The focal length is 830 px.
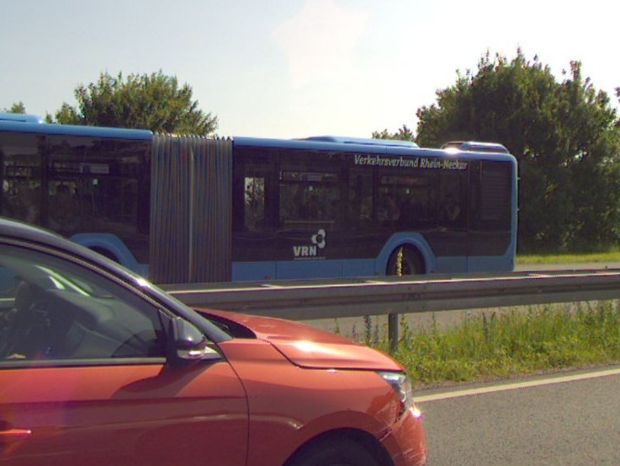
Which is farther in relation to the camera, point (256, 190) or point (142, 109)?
point (142, 109)

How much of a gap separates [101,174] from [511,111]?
33170 millimetres

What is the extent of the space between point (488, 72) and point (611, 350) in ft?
123

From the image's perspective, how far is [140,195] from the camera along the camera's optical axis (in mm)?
14269

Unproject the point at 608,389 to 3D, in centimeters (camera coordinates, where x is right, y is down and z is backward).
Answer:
(249, 127, -742)

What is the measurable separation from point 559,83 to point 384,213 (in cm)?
2949

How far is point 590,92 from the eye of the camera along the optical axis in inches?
1831

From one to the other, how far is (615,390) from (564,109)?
39.4 metres

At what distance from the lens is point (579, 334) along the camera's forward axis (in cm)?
986

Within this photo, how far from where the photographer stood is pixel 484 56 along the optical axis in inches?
1829

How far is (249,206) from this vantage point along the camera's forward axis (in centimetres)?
1476

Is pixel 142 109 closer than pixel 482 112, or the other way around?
pixel 142 109

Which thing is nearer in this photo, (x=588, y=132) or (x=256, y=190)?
(x=256, y=190)

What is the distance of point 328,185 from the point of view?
18258mm

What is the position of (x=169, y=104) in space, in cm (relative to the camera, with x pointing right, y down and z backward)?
(-677, -592, -3901)

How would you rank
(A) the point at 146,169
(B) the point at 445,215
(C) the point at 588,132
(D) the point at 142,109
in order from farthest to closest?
1. (C) the point at 588,132
2. (D) the point at 142,109
3. (B) the point at 445,215
4. (A) the point at 146,169

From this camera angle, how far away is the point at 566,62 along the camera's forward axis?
46.7 meters

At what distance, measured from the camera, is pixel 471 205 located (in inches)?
761

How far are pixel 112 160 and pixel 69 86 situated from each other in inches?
977

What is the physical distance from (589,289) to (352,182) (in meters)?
6.52

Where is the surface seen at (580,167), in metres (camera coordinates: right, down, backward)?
(13.35, -3.20, -43.11)

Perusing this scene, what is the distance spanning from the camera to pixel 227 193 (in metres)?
14.6

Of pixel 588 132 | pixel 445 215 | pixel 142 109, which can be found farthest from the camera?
pixel 588 132
